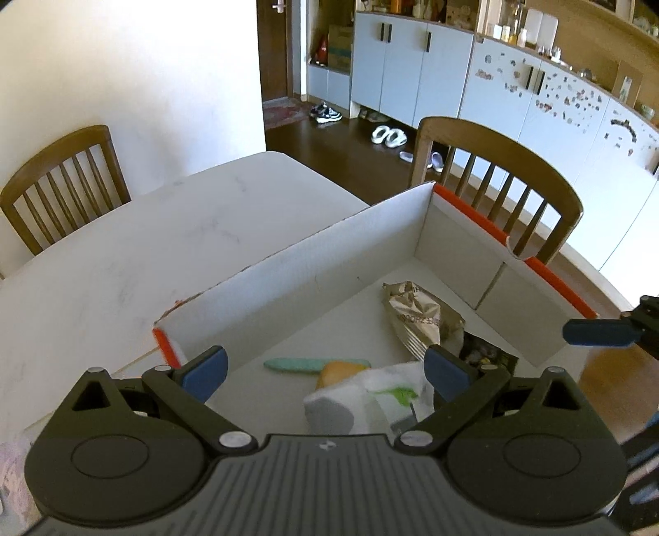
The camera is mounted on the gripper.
Seen from the camera, the teal stick at pixel x=295, y=365 lies at a depth of 268 millimetres.
The camera's distance to the box at pixel x=330, y=252 comes out to 253 millimetres.
The spot at x=430, y=288 is at a depth of 331 millimetres.
The spot at x=542, y=108 lies at roughly 1132 millimetres from the camera.
From the lens, the spot at x=541, y=278 is about 216 millimetres away.
From the camera's viewpoint, the closer of the spot at x=176, y=127 and the spot at x=465, y=222 is the spot at x=465, y=222.
Between the spot at x=277, y=161 and the spot at x=404, y=394, the greater distance from the camera belongs to the spot at x=277, y=161.
A string stretched from the box at pixel x=330, y=252 to the teal stick at pixel x=295, y=365 would measure 105 millimetres.
